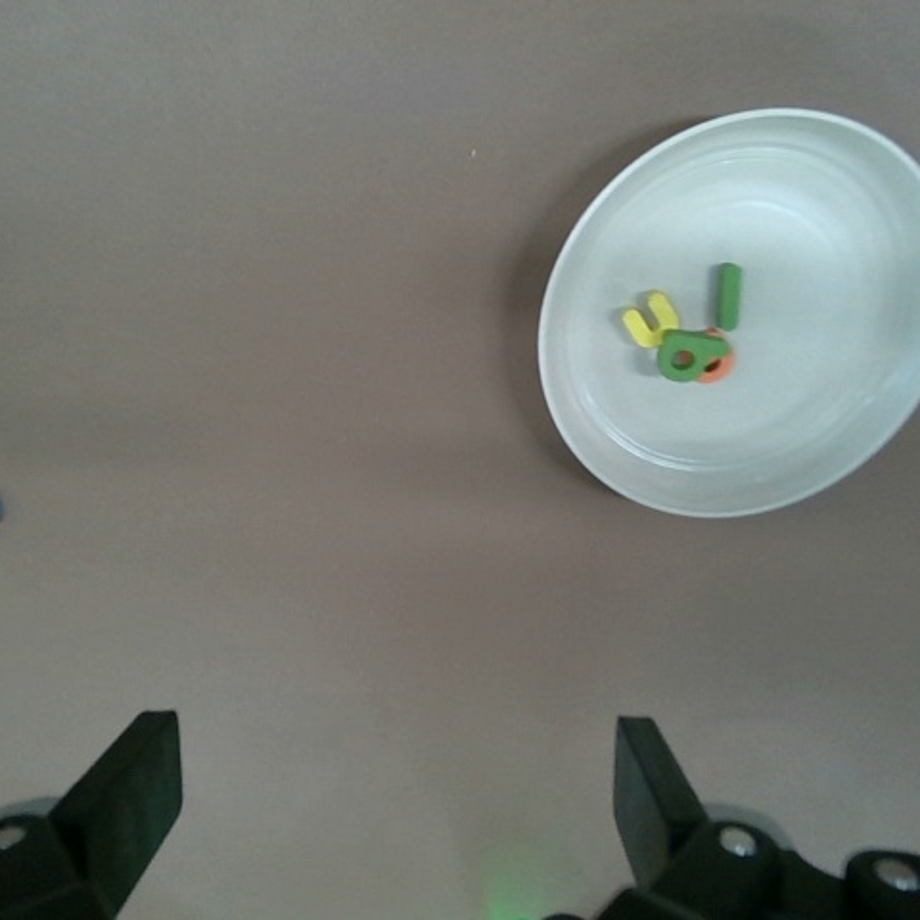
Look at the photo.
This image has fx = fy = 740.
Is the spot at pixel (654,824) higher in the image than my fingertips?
Nope.

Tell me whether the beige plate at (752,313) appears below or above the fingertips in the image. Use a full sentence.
The beige plate at (752,313) appears above the fingertips in the image.

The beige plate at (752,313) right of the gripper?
Yep

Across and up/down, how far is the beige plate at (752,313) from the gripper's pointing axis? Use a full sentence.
To center the beige plate at (752,313) on the tool axis, the gripper moves 163 millimetres to the right and 110 millimetres up.

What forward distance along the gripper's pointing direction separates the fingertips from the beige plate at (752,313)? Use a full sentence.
Depth-wise, along the approach, the beige plate at (752,313) lies in front of the fingers by 219 millimetres.

